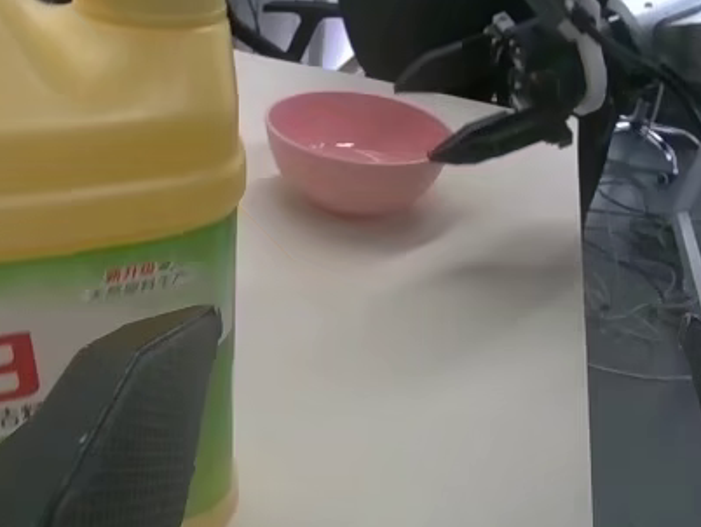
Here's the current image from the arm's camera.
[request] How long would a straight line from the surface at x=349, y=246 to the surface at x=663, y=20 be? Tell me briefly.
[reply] Roughly 23.1 cm in a straight line.
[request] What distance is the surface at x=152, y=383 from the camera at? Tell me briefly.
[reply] 7.7 cm, roughly.
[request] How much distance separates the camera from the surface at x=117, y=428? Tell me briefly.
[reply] Roughly 6.8 cm from the viewpoint.
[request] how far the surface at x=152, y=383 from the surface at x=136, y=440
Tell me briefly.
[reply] approx 0.7 cm
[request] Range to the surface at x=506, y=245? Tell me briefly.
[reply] Maybe 43.7 cm.
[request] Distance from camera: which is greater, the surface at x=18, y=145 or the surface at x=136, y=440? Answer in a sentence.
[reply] I think the surface at x=18, y=145.
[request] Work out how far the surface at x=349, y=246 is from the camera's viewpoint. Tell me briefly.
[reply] Close to 42.2 cm.
